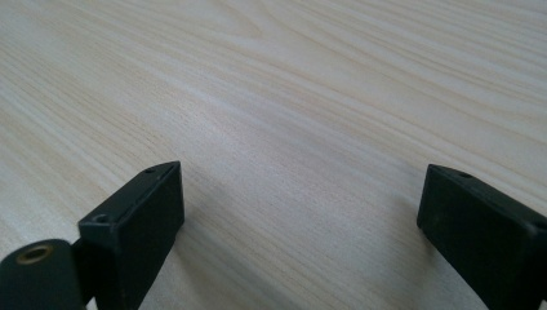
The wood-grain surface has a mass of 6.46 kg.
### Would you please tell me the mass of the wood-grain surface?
The wood-grain surface has a mass of 6.46 kg.

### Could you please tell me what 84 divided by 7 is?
84 divided by 7 is 12.

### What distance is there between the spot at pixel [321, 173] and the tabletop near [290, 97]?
40 millimeters

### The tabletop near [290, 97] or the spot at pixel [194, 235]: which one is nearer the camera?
the spot at pixel [194, 235]

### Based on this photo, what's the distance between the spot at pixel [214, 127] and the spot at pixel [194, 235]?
46 millimeters

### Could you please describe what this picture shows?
It shows a bare, pale surface with a wood-grain pattern, seen from above between the two black fingers of a gripper.

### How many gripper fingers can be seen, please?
There are two gripper fingers in view.

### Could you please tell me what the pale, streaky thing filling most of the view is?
A wood-grain surface, likely a tabletop

